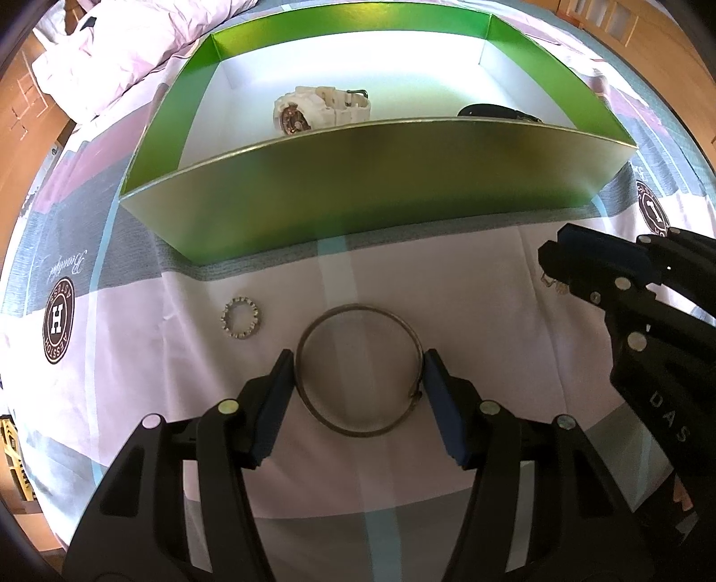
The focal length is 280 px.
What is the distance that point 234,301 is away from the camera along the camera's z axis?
13.4cm

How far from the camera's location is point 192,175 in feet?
0.262

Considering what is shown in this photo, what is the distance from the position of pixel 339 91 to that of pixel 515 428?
0.712 ft

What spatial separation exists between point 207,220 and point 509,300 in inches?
6.07

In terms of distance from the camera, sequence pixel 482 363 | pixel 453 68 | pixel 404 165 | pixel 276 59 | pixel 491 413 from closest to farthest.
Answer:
pixel 491 413, pixel 404 165, pixel 482 363, pixel 276 59, pixel 453 68

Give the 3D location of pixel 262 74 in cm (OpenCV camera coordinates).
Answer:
(-9.4, -20.7, 19.9)

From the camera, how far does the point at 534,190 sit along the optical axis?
12.7 cm

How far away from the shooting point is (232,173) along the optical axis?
0.280ft

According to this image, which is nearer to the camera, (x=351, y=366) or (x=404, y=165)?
(x=404, y=165)

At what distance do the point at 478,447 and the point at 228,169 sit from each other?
0.395ft

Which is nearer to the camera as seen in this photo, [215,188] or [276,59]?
[215,188]

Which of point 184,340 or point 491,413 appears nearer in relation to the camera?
point 491,413

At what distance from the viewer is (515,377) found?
119 millimetres

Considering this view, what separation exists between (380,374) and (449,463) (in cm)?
5.8

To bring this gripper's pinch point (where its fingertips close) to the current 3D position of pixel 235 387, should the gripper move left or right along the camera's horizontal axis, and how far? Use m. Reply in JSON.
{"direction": "left", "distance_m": 0.061}

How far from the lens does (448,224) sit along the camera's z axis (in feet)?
0.480

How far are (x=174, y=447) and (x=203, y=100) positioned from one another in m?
0.217

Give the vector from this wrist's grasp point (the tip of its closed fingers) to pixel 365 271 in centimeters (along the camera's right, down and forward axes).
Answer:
(0.4, -4.2, 0.8)

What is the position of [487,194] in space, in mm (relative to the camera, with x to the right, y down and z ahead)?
(67, -48, 127)

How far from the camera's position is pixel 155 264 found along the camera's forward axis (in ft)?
0.475

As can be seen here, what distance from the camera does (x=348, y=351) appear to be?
12.7cm

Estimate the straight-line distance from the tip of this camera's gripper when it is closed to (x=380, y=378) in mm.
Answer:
16

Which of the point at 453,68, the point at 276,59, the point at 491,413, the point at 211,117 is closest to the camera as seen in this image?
the point at 491,413

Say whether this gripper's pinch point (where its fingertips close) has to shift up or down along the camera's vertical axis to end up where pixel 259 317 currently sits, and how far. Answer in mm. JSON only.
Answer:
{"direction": "up", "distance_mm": 19}

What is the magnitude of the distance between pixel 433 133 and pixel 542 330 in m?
0.116

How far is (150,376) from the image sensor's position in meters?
0.121

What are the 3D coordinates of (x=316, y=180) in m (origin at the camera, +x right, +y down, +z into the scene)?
(-0.016, -0.040, 0.100)
